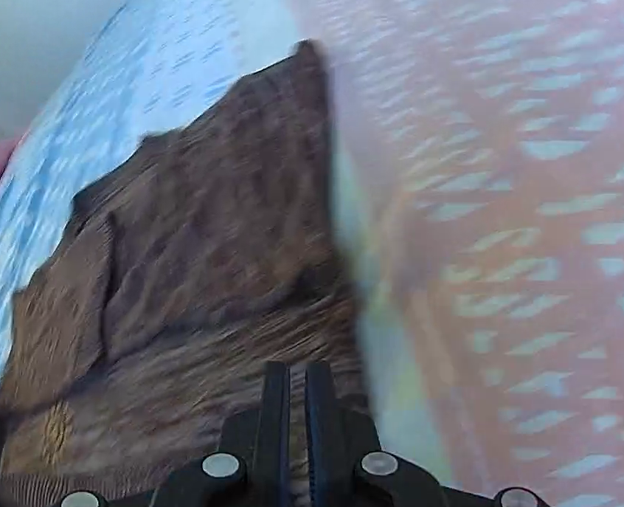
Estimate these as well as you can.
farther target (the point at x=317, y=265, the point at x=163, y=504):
The point at x=317, y=265.
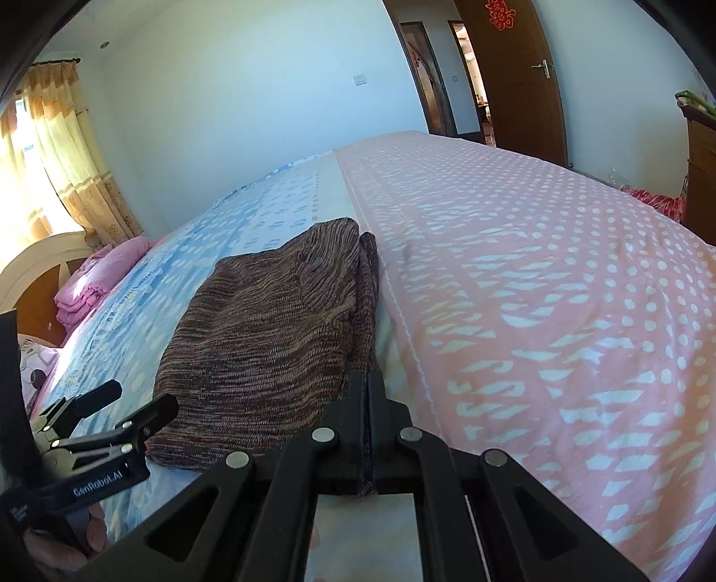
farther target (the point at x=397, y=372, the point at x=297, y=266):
The point at x=297, y=266.
